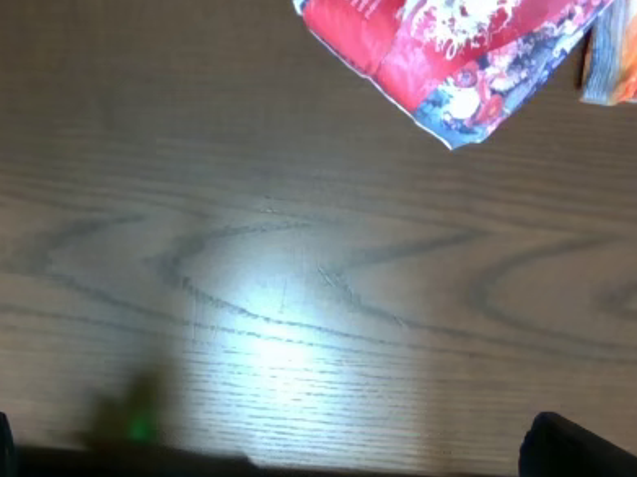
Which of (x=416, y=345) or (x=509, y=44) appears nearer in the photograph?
(x=509, y=44)

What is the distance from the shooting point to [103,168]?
0.322m

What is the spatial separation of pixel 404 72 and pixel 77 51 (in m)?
0.188

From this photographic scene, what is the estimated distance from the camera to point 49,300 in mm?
345

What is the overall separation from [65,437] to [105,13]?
11.88 inches

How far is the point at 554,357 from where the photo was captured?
0.390 meters

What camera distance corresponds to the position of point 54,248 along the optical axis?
335mm

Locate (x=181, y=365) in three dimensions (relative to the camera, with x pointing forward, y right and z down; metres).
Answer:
(0.369, -0.099, 0.091)

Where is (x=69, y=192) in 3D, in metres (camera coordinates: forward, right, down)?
(0.324, -0.160, -0.029)

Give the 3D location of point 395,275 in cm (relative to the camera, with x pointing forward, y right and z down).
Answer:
(36.1, 5.0, 2.5)

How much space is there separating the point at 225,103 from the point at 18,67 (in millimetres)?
125

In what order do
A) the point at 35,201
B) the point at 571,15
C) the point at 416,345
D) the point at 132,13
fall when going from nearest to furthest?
1. the point at 571,15
2. the point at 132,13
3. the point at 35,201
4. the point at 416,345

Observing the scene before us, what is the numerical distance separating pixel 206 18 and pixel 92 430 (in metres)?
0.303

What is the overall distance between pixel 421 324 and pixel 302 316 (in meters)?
0.083

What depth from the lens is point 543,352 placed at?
0.388 metres

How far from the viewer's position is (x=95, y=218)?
0.331 metres

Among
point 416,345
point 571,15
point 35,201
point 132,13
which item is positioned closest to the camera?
point 571,15

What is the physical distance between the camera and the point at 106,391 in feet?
1.216

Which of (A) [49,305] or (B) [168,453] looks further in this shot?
(B) [168,453]

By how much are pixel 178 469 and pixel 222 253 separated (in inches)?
7.22

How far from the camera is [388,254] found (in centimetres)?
35.6

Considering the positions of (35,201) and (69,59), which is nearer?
(69,59)

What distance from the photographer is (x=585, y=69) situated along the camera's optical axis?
0.314m
